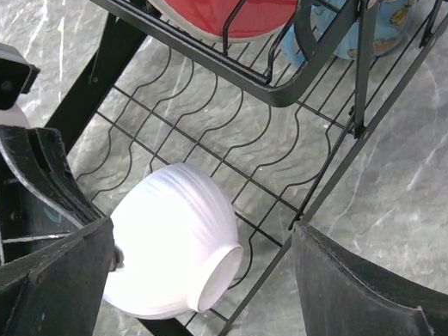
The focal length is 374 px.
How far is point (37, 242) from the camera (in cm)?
23.9
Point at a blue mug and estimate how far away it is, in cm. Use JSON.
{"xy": [394, 13], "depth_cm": 29.0}
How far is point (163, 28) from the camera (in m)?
0.165
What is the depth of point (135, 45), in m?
0.437
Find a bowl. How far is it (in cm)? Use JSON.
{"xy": [170, 237], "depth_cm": 23.1}
